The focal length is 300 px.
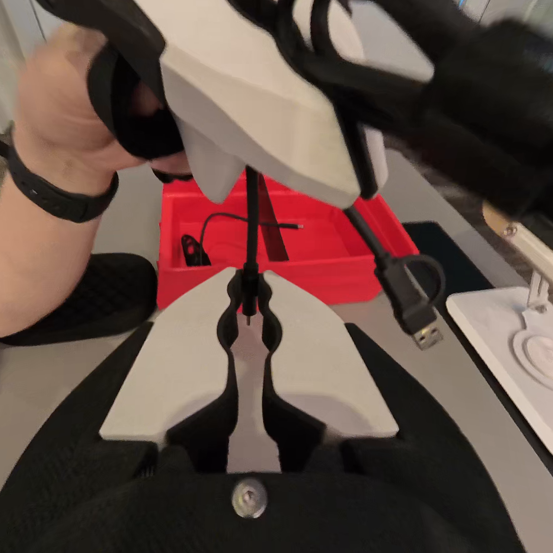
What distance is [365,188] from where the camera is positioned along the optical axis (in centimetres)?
8.4

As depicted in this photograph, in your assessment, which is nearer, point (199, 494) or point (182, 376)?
point (199, 494)

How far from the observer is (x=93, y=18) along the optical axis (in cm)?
7.1

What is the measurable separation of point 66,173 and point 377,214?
1.177 feet

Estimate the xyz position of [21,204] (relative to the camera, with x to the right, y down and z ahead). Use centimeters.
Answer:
(-19.2, -5.3, 21.2)

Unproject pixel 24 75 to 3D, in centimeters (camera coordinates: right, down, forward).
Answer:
(-11.5, -9.1, 13.1)

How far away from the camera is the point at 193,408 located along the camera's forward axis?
0.066 m

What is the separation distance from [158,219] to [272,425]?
473mm

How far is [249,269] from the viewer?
0.131m

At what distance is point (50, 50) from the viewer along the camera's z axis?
0.119m

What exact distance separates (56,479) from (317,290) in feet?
1.099

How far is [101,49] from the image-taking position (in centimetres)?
8.5

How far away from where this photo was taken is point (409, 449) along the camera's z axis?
0.203 feet

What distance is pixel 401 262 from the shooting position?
13.6cm

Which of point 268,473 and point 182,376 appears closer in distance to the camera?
point 268,473

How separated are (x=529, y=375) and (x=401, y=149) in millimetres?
2652

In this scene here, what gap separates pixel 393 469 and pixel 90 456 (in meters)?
0.060

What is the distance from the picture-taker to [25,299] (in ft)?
0.870

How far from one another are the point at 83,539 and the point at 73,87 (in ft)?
0.497

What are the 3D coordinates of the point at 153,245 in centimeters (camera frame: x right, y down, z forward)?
(-18.8, -4.6, 44.4)
